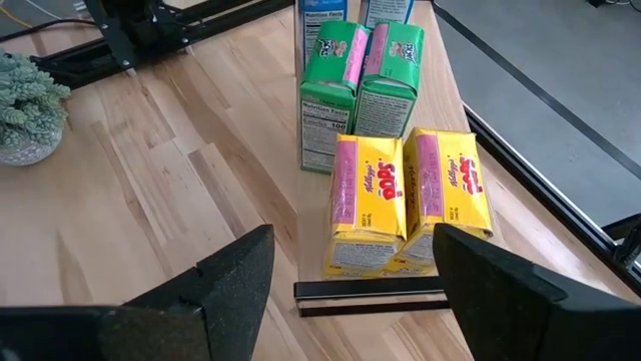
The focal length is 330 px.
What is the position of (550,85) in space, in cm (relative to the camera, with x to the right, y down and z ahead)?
(126.6, -54.1, 182.0)

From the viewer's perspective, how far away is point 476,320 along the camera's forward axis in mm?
81

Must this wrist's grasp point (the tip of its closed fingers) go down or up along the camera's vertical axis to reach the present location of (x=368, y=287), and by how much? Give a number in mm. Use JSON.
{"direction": "down", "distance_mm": 65}

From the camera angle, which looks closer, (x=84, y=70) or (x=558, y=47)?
(x=84, y=70)

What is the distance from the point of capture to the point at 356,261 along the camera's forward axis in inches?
8.38

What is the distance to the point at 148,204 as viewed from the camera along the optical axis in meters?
0.465

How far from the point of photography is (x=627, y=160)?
1.605 metres

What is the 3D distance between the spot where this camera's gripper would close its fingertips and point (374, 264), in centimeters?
11.2

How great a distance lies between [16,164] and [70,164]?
0.212ft

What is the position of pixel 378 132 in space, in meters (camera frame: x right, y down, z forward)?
(0.041, -0.039, 0.262)

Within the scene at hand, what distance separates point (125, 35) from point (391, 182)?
0.611m

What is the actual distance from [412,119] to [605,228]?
40.1 centimetres

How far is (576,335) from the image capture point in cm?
5.2

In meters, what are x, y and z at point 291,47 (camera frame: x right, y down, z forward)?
(-0.068, -0.259, 0.628)

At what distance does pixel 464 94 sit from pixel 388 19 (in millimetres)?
1633

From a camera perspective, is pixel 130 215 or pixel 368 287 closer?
pixel 368 287

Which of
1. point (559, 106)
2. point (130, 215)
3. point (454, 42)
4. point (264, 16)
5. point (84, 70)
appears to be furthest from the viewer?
point (454, 42)

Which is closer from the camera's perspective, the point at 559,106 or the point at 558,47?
the point at 559,106

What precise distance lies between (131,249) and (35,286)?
4.61 inches

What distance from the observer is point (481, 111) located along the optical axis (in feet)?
5.613

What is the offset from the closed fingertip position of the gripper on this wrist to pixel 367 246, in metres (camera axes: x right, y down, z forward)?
(0.012, 0.018, 0.075)

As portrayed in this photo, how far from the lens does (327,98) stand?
22.9cm

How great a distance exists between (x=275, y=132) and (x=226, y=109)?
0.097 m

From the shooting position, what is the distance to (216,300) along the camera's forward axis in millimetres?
63

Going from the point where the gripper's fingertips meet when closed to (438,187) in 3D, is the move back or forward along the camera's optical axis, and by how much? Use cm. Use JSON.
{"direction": "forward", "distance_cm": 7.9}

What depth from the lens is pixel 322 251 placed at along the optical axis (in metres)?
0.293

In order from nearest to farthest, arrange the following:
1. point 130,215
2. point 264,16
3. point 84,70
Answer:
point 130,215 → point 84,70 → point 264,16
